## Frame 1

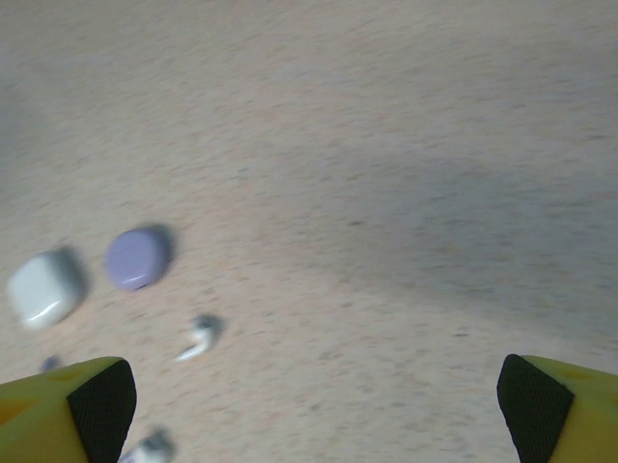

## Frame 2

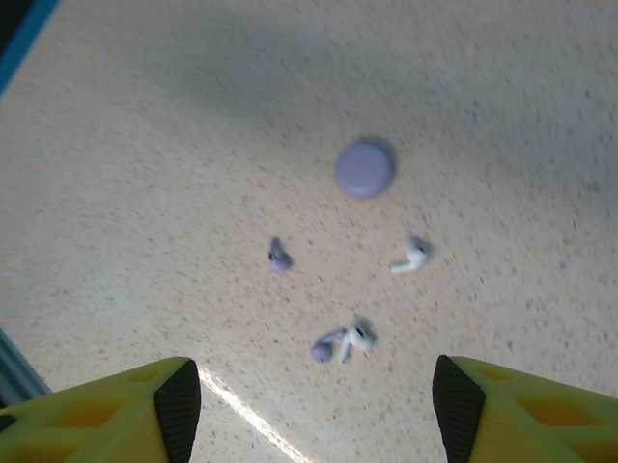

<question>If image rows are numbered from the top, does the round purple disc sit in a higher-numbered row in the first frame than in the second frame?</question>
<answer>Yes.</answer>
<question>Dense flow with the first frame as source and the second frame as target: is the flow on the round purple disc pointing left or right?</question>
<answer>Right.</answer>
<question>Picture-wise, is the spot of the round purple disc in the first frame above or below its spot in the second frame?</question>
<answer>Below.</answer>
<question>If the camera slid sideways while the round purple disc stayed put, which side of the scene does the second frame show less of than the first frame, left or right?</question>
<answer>Right.</answer>
